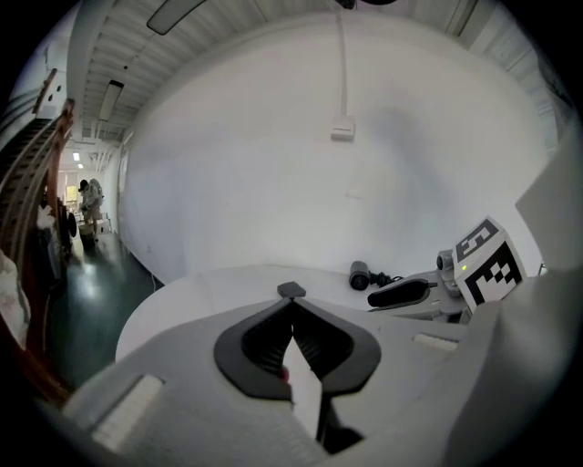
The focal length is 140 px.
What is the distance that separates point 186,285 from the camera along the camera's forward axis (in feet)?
1.096

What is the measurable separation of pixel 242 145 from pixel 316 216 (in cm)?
51.3

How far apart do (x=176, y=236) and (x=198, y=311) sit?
36.09 inches

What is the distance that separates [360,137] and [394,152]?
151mm

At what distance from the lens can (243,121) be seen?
582 mm

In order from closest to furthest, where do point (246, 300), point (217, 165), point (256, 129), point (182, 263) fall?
point (246, 300), point (256, 129), point (217, 165), point (182, 263)

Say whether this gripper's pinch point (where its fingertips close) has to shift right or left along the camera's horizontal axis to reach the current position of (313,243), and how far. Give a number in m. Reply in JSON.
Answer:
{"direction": "right", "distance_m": 0.087}

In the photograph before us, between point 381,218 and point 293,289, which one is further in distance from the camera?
point 381,218

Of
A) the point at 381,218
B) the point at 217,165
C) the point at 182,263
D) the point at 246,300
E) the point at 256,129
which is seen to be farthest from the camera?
the point at 182,263

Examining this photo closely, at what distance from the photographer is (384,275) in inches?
17.42

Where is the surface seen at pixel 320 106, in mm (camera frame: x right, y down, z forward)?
(127, -553, 466)

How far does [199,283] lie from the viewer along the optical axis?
361 mm

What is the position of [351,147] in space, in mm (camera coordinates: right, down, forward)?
(237, -338, 466)

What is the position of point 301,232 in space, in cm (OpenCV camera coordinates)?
(4.6, -0.3, 57.7)

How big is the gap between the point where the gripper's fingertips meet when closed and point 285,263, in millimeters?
516

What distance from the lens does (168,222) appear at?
88.9 centimetres

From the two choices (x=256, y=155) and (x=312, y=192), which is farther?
(x=256, y=155)

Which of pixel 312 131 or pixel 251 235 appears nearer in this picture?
pixel 312 131

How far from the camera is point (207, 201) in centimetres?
71.9

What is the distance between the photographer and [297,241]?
1.930 ft

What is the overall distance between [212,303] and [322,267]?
0.433 meters

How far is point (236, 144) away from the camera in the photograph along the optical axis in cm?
61.2

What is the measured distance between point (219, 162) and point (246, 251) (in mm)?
511

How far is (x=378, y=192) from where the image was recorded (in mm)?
465

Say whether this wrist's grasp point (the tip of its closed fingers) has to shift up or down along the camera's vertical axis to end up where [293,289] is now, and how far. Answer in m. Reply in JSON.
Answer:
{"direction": "down", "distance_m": 0.111}

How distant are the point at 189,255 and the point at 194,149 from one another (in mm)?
734

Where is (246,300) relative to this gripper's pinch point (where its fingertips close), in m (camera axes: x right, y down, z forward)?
(-0.126, 0.127, 0.223)
